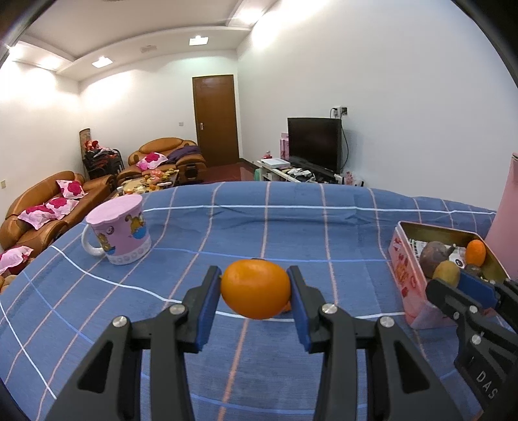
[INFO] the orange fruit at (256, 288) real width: 3.7 centimetres
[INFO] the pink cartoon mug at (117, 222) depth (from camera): 22.8 centimetres
